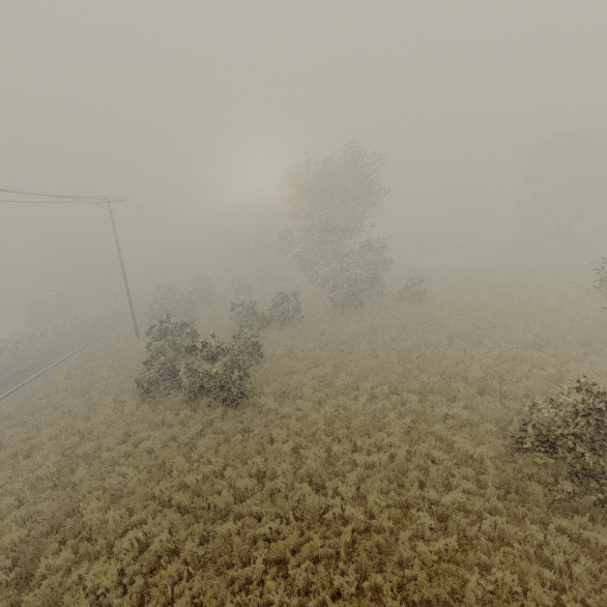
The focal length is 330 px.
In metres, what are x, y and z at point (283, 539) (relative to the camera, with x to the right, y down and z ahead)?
(-0.50, 5.86, 8.07)

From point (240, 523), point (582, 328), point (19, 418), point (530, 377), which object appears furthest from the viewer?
point (582, 328)

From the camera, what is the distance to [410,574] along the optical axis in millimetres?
6703

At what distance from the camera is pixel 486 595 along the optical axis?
6287mm

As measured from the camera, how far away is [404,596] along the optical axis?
6.42m

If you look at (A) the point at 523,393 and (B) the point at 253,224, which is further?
(B) the point at 253,224

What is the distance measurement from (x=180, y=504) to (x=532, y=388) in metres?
13.0

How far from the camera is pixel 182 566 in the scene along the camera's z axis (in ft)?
24.4

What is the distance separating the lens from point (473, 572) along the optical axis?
6708 mm

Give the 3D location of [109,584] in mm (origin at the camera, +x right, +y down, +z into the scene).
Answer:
(-4358, 6322, 7270)

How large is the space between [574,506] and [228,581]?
8.19 meters

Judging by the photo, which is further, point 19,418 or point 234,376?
point 19,418

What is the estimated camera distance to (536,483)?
8.51 metres

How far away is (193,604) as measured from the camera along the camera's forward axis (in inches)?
272

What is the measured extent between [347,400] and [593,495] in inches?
308

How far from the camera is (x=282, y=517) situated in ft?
28.7

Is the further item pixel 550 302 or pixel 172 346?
pixel 550 302

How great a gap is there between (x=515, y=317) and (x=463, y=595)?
18.9m

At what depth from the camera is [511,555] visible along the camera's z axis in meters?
6.91

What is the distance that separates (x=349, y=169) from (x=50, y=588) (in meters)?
27.8

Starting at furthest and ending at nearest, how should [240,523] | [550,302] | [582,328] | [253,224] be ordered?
[253,224], [550,302], [582,328], [240,523]
